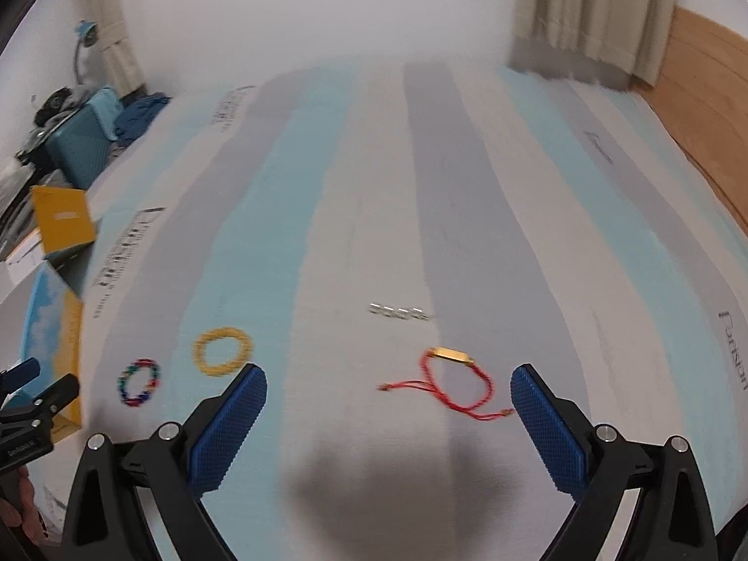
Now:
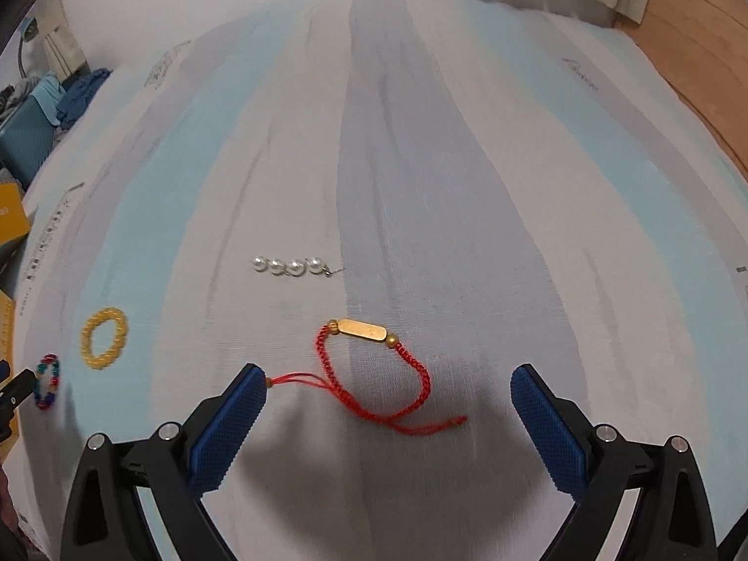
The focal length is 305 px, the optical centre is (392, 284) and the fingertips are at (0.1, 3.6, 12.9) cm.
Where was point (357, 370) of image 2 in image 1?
[448, 379]
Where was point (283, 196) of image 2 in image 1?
[383, 258]
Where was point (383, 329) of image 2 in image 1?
[465, 354]
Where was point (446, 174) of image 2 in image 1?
[496, 248]
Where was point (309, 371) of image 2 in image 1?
[417, 379]
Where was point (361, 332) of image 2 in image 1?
[450, 355]
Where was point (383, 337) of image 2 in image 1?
[465, 359]
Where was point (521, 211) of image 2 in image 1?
[548, 279]
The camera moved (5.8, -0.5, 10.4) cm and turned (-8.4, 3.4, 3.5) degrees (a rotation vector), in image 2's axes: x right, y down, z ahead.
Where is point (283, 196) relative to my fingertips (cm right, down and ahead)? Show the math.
Same point in image 1: (383, 258)
Lens distortion: too large to triangulate
Depth ≈ 23.9 cm
Right of the camera ≈ -9.2 cm
Down from the camera ≈ -7.4 cm
Offset = (right, down, depth) - fingertips = (-9.2, -7.4, 23.9) - (0.1, 3.6, 12.9) = (-9.3, -11.0, 11.0) cm
Between the fingers? no
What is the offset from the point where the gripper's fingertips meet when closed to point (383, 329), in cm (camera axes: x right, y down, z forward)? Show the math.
Same point in image 1: (465, 354)
Lens distortion: too large to triangulate
Depth ≈ 17.3 cm
Right of the camera = (x - centre x) * depth / focal length = (383 - 392) * 17.3 / 305 = -0.5 cm
Down from the camera = (y - centre y) * depth / focal length = (329 - 284) * 17.3 / 305 = 2.6 cm
Offset = (right, down, depth) - fingertips = (-0.5, 2.6, 17.3) - (0.1, 3.6, 12.9) = (-0.6, -1.0, 4.4) cm
Between the fingers? no
